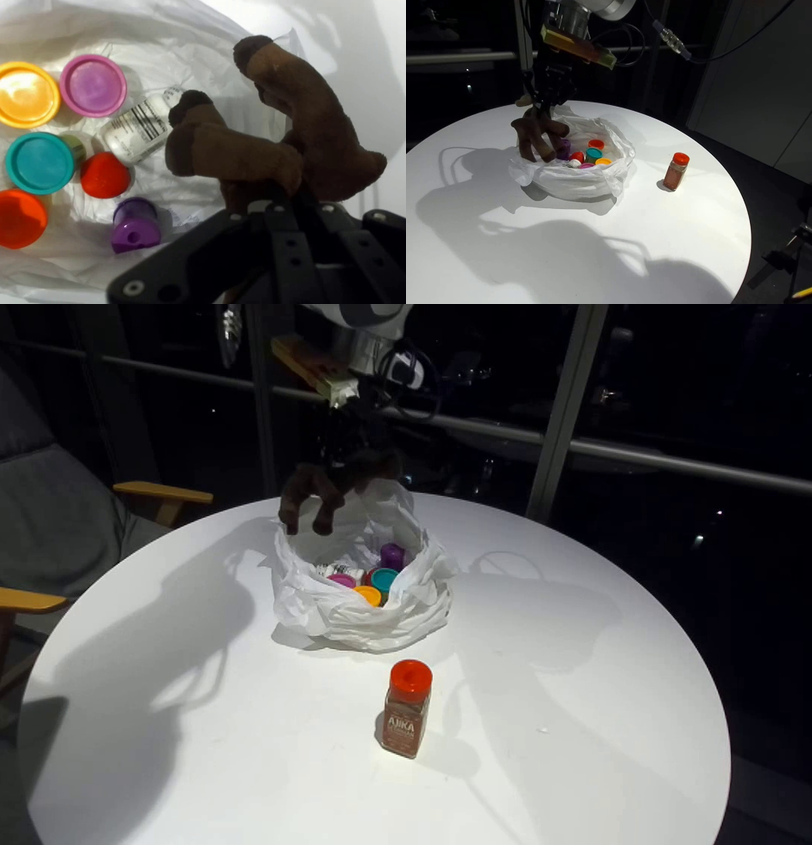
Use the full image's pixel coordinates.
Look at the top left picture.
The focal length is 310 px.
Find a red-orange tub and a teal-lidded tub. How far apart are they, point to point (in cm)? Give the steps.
Red-orange tub: at (11, 219), depth ~ 25.5 cm
Teal-lidded tub: at (40, 163), depth ~ 24.9 cm
Gap in the image plane ~ 5.4 cm
Depth gap = 25.5 - 24.9 = 0.6 cm
Straight-line distance = sqrt(gap in the image plane**2 + depth gap**2) = sqrt(5.4**2 + 0.6**2) = 5.4 cm
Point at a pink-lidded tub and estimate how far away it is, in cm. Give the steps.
Position in the image: (93, 87)
Edges: (93, 54), (93, 117)
Apparent span = 117 - 54 = 63 px
True span ~ 5.1 cm
Distance = focal length * true span / apparent span = 310 * 5.1 / 63 = 25.1 cm
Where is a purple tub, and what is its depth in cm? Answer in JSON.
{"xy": [136, 228], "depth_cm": 29.4}
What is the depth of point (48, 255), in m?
0.316
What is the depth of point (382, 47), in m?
0.379
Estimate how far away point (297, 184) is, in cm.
15.0
